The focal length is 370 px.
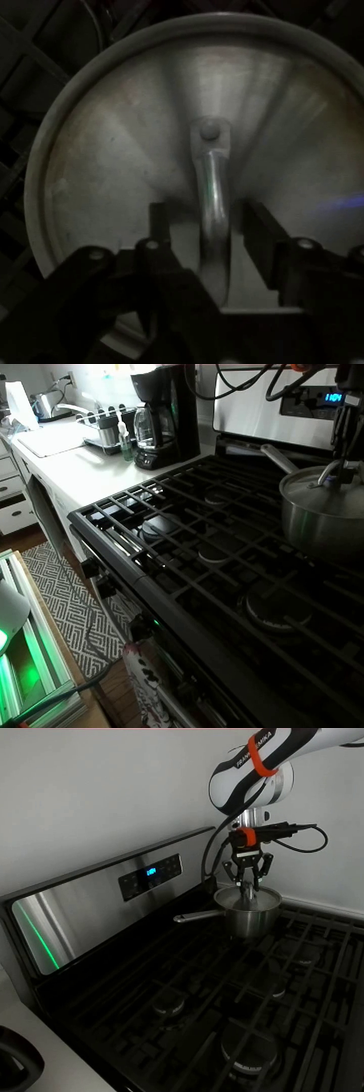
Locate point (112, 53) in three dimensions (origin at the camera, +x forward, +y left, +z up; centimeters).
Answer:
(16.6, 3.1, 5.8)

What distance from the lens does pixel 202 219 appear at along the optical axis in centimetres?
15.9

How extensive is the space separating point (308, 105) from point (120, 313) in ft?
0.394

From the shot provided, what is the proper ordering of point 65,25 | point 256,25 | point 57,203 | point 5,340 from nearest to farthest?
point 5,340, point 256,25, point 57,203, point 65,25

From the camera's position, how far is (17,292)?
1.045 ft

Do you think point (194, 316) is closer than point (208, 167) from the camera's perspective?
Yes

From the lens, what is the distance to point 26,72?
0.293 meters

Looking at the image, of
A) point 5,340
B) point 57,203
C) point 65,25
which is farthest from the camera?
point 65,25

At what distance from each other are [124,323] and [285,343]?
133mm

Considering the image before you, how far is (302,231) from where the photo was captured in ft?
0.587

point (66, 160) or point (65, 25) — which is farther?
point (65, 25)

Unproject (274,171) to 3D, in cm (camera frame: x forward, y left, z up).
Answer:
(17.3, -4.1, 0.5)

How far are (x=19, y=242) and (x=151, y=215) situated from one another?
0.232 meters

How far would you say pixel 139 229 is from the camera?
0.583ft

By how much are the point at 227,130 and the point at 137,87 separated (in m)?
0.046

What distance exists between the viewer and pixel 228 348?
7.4cm

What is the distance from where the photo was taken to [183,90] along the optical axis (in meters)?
0.170

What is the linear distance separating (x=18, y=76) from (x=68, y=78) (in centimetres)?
6.1

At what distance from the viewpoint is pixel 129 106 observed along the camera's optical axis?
0.174m

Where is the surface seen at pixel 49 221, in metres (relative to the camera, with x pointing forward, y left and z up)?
(0.186, 0.069, -0.021)

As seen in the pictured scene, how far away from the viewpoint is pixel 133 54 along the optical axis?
168 millimetres

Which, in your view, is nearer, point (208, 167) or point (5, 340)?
point (5, 340)

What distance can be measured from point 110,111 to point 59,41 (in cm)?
15.8
